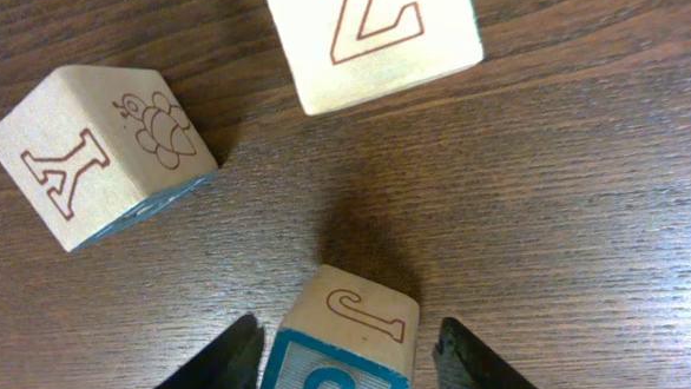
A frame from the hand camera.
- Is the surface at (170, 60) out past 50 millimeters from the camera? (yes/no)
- Yes.
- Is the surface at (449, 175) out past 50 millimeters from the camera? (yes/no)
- Yes.
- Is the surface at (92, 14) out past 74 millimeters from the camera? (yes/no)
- Yes.
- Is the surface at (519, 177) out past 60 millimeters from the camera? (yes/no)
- Yes.
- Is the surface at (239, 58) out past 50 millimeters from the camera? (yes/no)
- Yes.
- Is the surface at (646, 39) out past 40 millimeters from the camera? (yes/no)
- Yes.
